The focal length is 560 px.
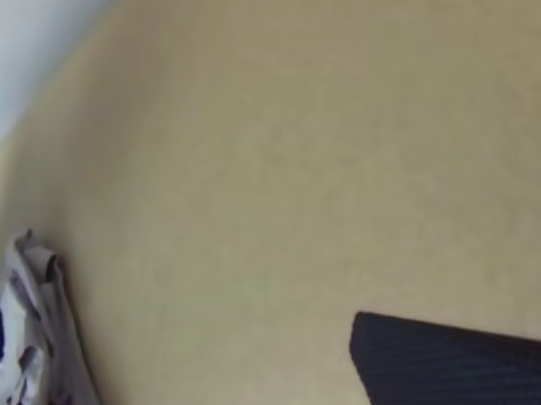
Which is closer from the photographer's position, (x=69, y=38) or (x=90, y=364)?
(x=90, y=364)

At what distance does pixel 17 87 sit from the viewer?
1.781ft

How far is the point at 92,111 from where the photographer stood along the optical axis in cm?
46.2

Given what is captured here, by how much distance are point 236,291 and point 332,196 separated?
0.086 m

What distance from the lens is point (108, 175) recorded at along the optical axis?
43.6 centimetres

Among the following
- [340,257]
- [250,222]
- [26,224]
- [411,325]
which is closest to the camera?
[411,325]

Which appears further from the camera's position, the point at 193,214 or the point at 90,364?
the point at 90,364

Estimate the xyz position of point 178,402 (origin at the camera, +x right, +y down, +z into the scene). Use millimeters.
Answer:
(-58, 135, 357)

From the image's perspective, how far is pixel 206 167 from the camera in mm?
370

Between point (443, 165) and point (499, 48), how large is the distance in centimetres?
6.6

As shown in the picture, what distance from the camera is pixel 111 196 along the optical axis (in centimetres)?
42.9

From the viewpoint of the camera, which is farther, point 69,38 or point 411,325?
point 69,38

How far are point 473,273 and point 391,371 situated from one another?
6.90 inches

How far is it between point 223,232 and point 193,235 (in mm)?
26

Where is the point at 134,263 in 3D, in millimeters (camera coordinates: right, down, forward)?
(-99, 45, 403)

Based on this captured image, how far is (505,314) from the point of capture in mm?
242

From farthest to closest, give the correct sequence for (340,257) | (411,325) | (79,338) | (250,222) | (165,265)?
(79,338) > (165,265) > (250,222) > (340,257) > (411,325)

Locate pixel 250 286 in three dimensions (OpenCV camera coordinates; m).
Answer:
(-0.011, 0.050, 0.335)

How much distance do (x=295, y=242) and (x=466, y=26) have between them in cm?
15.2

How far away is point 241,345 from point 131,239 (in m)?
0.128

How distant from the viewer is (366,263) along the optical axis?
0.952 ft

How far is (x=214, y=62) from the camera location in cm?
37.7

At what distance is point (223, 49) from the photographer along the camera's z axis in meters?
0.373
